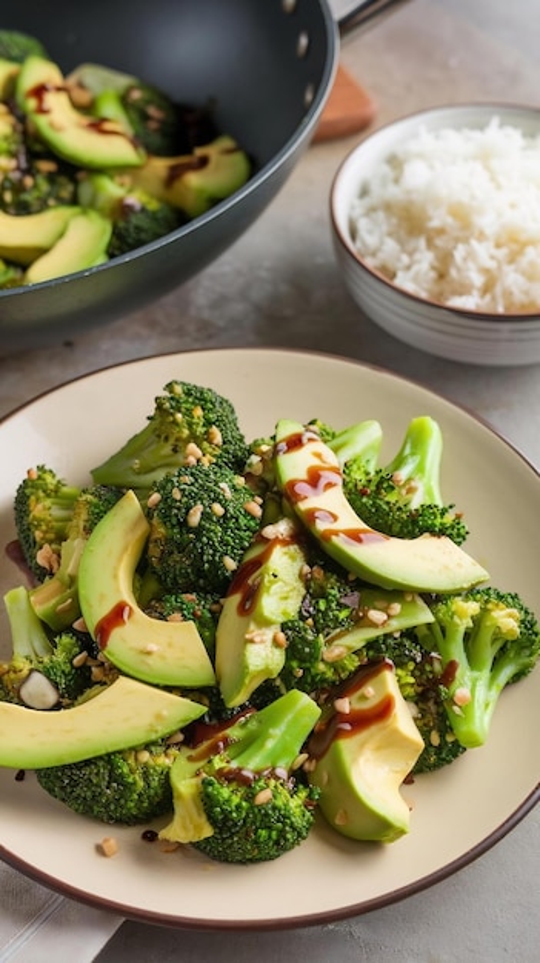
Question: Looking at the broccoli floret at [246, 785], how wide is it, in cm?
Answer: 5.3cm

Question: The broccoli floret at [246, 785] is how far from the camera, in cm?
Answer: 60.0cm

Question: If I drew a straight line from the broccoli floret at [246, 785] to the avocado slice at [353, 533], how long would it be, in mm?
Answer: 109mm

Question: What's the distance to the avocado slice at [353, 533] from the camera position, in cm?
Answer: 65.3cm

